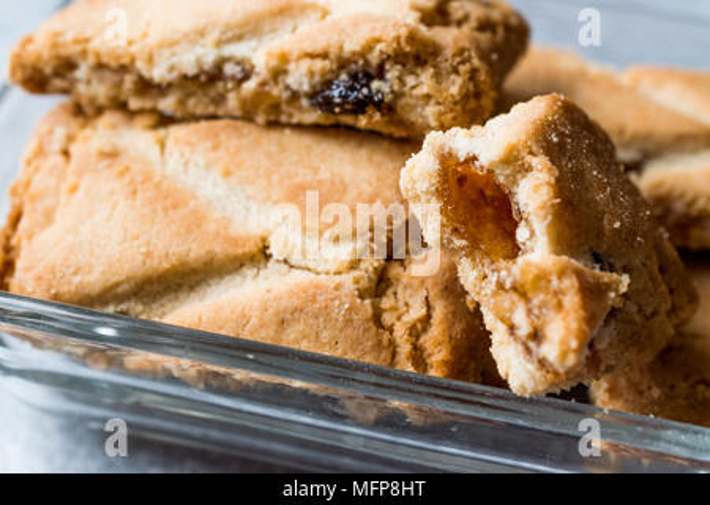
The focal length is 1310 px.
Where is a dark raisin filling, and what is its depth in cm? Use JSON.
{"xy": [349, 95], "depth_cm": 23.2}
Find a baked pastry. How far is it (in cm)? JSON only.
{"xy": [553, 243], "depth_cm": 20.1}
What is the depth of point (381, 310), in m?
0.225
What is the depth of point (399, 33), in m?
0.227
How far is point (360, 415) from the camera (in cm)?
22.0
